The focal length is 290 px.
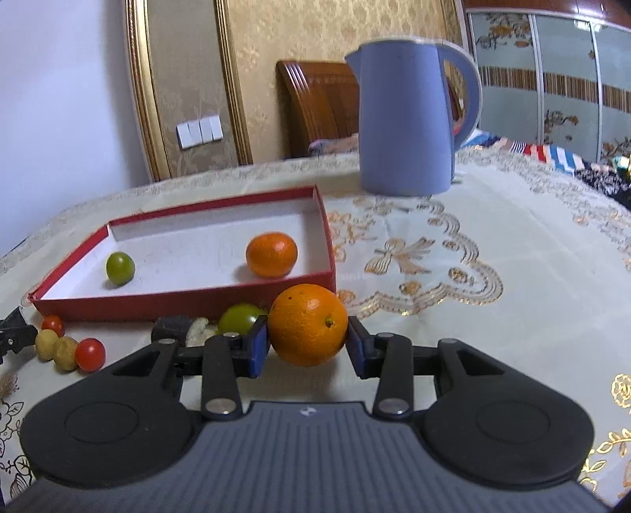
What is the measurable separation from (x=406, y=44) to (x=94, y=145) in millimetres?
1027

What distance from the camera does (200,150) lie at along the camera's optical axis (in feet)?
3.319

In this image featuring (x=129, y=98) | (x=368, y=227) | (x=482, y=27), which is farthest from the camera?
(x=482, y=27)

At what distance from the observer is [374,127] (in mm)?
387

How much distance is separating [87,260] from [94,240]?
0.033m

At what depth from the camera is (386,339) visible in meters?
0.097

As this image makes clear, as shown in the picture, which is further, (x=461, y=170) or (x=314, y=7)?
(x=314, y=7)

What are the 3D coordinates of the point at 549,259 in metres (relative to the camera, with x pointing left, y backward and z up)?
(-0.241, -0.219, -0.009)

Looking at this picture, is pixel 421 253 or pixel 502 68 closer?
pixel 421 253

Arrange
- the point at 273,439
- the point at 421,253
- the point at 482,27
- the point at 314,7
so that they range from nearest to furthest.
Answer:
the point at 273,439, the point at 421,253, the point at 314,7, the point at 482,27

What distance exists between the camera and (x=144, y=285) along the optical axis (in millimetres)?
268

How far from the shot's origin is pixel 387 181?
0.401 metres

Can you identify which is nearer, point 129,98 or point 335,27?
point 129,98

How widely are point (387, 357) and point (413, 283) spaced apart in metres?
0.156

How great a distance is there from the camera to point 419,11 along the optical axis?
1.645 m

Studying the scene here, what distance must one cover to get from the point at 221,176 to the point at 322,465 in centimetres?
66.2

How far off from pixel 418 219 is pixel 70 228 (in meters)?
0.687

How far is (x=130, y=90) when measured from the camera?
32.39 inches

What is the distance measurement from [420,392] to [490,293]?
11.7 centimetres

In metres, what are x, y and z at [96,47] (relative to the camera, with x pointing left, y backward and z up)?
(0.766, -0.662, 0.735)

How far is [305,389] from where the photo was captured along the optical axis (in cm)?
15.5

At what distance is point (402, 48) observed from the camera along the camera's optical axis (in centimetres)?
31.0

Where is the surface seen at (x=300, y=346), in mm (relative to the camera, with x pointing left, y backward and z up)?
(3, -118, -40)
